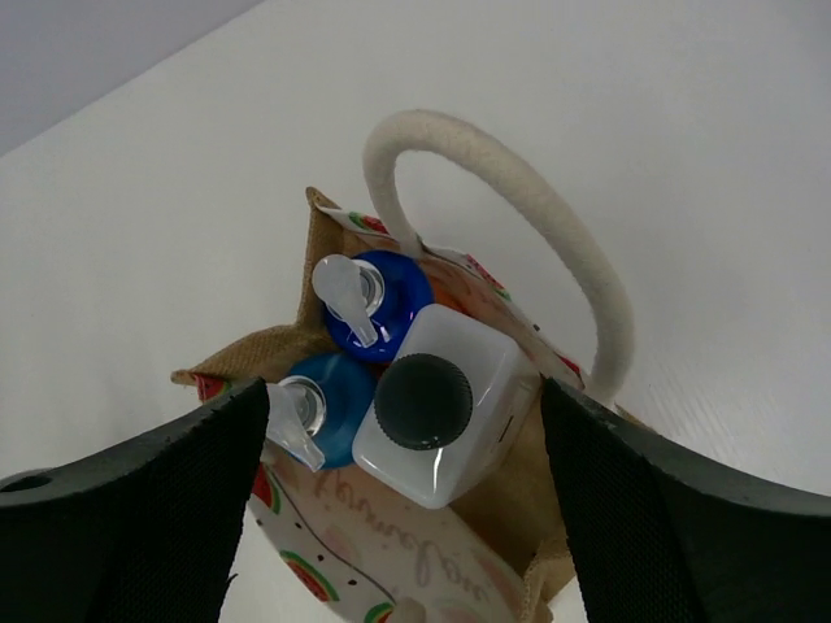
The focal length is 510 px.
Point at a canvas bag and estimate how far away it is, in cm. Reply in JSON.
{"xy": [339, 526], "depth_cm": 26.4}
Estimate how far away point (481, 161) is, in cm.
11.2
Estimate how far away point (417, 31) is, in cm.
43.2
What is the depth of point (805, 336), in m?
0.308
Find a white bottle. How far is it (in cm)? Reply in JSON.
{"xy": [448, 401], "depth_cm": 18.0}
